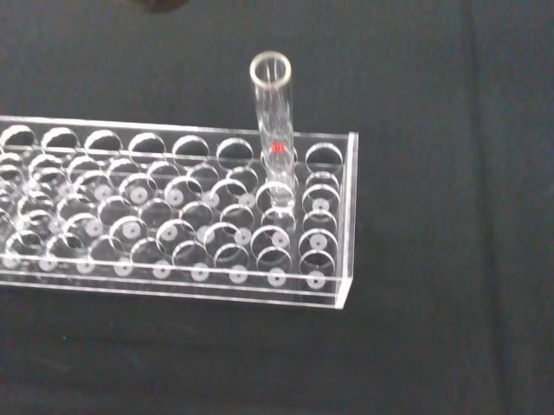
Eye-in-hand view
The range from the camera to the point at x=286, y=97 is twenty-two centimetres.
Looking through the camera, the point at x=322, y=258 is about thirty-two centimetres away.
The camera is separated from the point at x=165, y=15 by forty-one centimetres.
The depth of the point at x=15, y=47 is forty-one centimetres.
The distance of the point at x=15, y=47 from the point at x=280, y=286 is about twenty-eight centimetres.
The estimated distance from the point at x=9, y=344 to the point at x=71, y=288 is five centimetres.
The z-distance from the camera to the point at x=9, y=344 is thirty-two centimetres.
